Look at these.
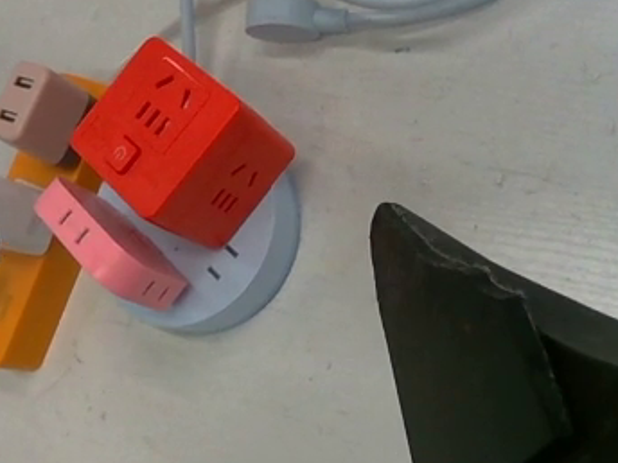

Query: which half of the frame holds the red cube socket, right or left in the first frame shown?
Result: left
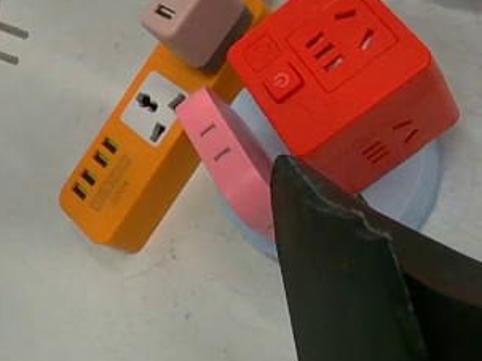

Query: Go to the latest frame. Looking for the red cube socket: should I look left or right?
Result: right
